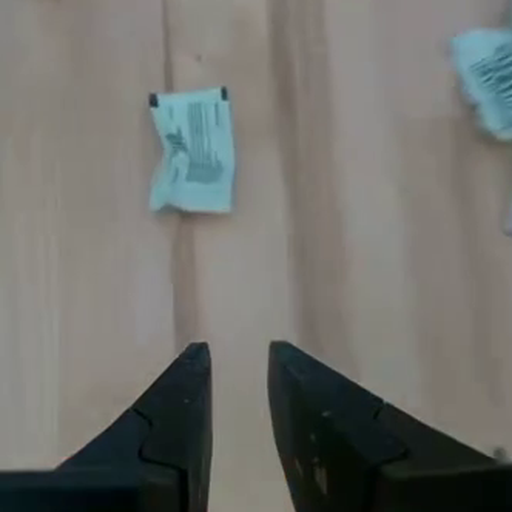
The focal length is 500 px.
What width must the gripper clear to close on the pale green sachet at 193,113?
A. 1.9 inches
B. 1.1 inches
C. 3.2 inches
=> B.
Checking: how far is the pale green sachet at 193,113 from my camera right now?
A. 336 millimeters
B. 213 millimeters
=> B.
